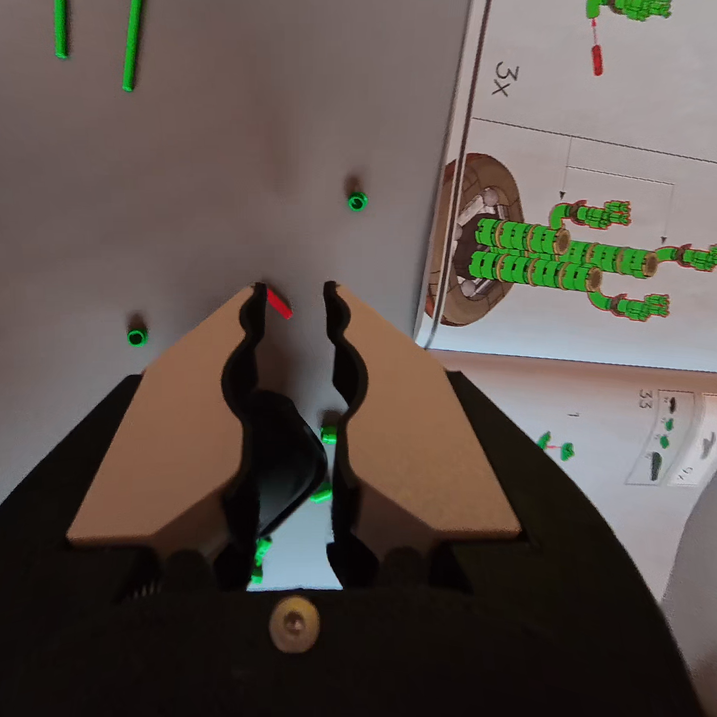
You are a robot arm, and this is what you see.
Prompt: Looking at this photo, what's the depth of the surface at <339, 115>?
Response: Around 6 inches.

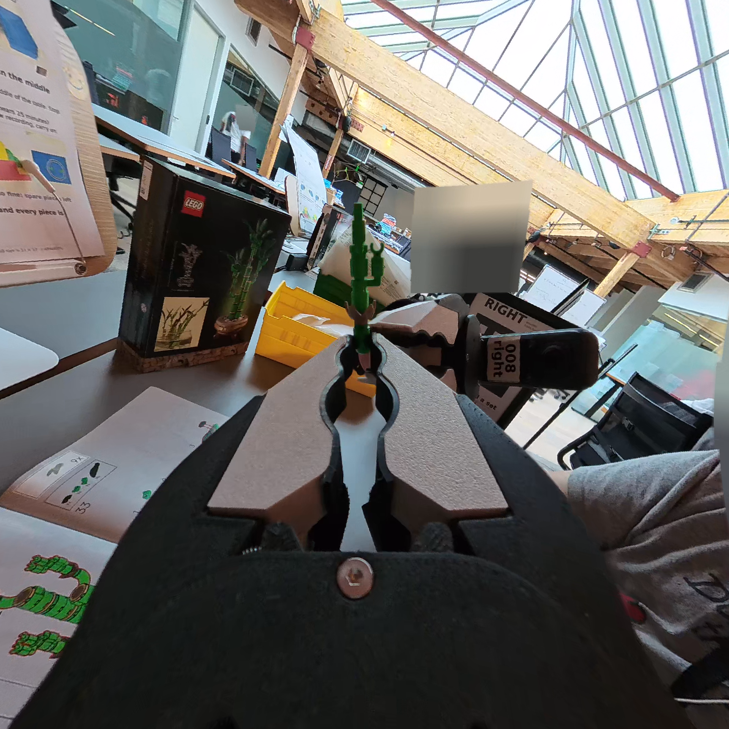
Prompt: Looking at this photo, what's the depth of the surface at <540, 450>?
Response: Around 112 inches.

